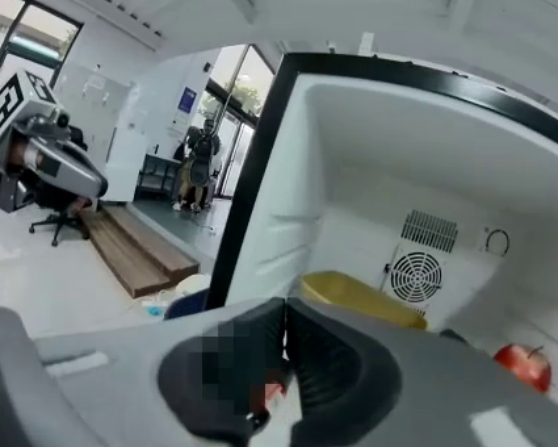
The yellow container @ [363, 295] sits 0.3m from the camera.
Looking at point [289, 264] and point [406, 79], the camera sits closer to point [406, 79].
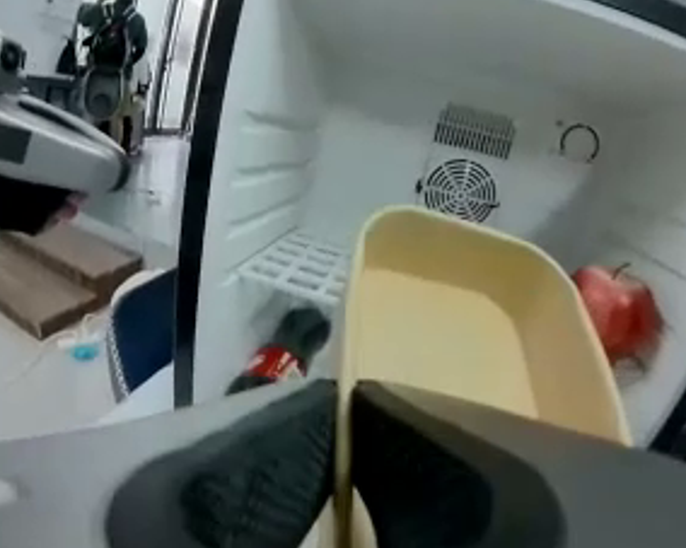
Point [131, 358] sits 0.5m from the camera.
Looking at point [92, 319] and the round red fruit @ [612, 305], the camera sits closer to the round red fruit @ [612, 305].
